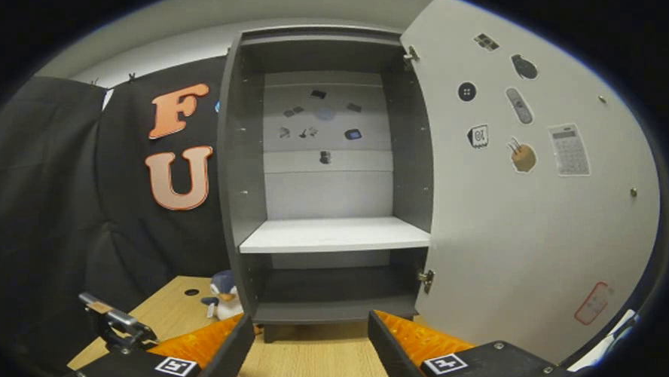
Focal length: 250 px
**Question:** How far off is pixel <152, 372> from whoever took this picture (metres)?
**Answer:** Depth: 0.041 m.

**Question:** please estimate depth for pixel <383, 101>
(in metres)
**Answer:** Pixel <383, 101> sits about 0.604 m away.

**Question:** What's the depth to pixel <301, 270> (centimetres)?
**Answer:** The depth is 59.7 cm.

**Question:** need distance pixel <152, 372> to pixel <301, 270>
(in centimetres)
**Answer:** I'd say 58.3 cm.

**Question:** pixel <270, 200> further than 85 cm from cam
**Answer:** no

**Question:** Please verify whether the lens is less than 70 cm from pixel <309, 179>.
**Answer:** yes

